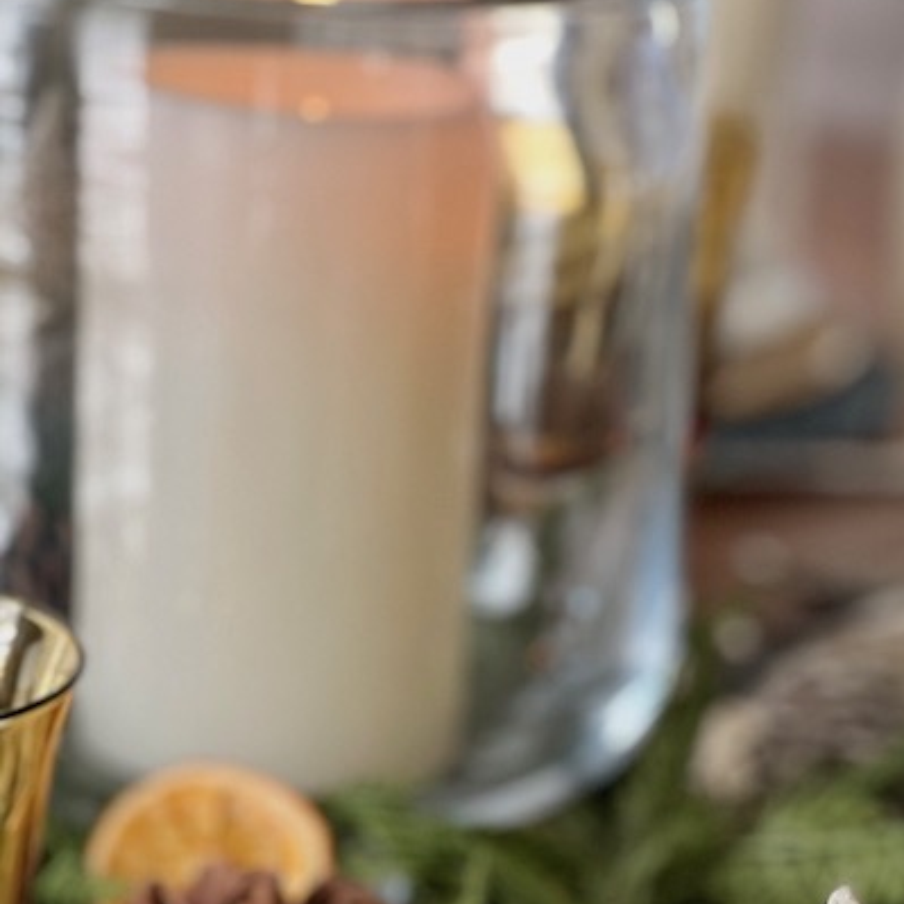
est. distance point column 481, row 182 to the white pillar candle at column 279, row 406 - 5.9 centimetres
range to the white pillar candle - 71.7 centimetres
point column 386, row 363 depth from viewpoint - 72.1 centimetres
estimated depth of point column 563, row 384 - 76.4 centimetres
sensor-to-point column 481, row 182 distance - 72.2 centimetres
